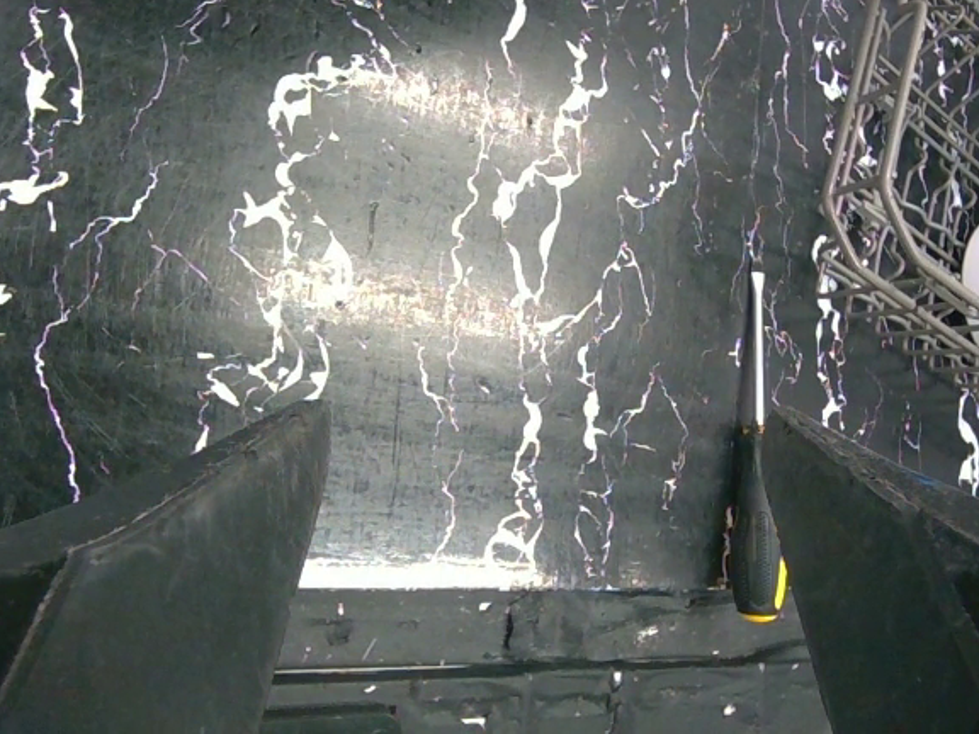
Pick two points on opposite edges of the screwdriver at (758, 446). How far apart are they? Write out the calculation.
True size ≈ 19.1 cm
Edges: (758, 272), (758, 621)
Size in pixels = 621 − 272 = 349 px
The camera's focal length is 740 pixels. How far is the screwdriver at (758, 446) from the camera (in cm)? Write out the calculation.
Depth = focal length × true size / size in pixels = 740 × 19.1 / 349 = 40.5 cm
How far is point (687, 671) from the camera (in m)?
0.391
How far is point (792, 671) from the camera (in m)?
0.424
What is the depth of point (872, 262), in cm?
48.0
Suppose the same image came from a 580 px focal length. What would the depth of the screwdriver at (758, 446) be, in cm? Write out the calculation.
Depth = focal length × true size / size in pixels = 580 × 19.1 / 349 = 31.7 cm
